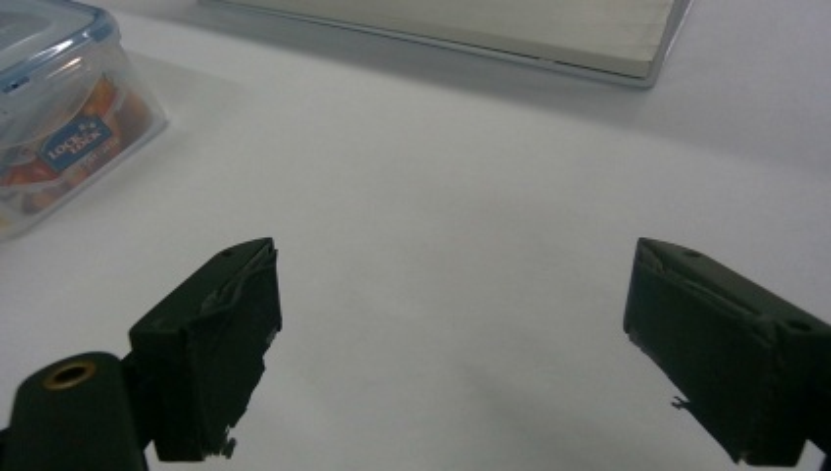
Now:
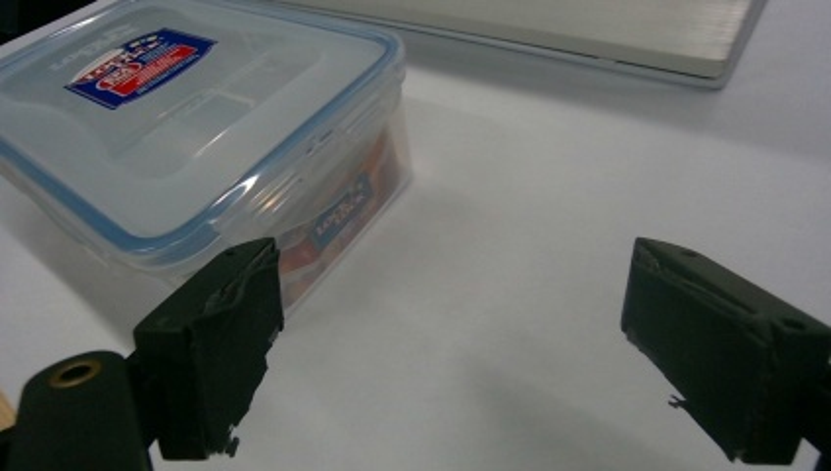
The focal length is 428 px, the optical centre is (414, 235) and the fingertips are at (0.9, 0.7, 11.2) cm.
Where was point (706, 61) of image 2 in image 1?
[632, 61]
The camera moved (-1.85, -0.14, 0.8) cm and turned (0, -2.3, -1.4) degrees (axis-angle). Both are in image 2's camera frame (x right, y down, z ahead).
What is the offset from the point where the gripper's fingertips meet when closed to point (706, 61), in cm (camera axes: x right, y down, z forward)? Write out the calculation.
Match in image 1: (632, 61)
Lens distortion: small
Corrected for the turn = (632, 61) rotated by (0, 2.3, 1.4) degrees = (658, 63)
Shift in x = 658 - 706 = -48 px
Pixels from centre = 658 - 414 = 244 px
Depth = (focal length × move right - pixels from centre × move ahead) / shift = (428 × (-1.85) - 244 × 0.8) / (-48) = (-791.8 - 195.2) / (-48) = -987 / (-48) = 20.6 cm
Right of the camera = (x - centre x) × depth / focal length = (706 - 414) × 20.6 / 428 = 14.1 cm
Down from the camera = (y - centre y) × depth / focal length = (61 - 235) × 20.6 / 428 = -8.4 cm
From the fingertips = (right, down, depth) - fingertips = (14.1, -8.4, 20.6) - (0.9, 0.7, 11.2) = (13.2, -9.1, 9.4) cm
Between the fingers? no
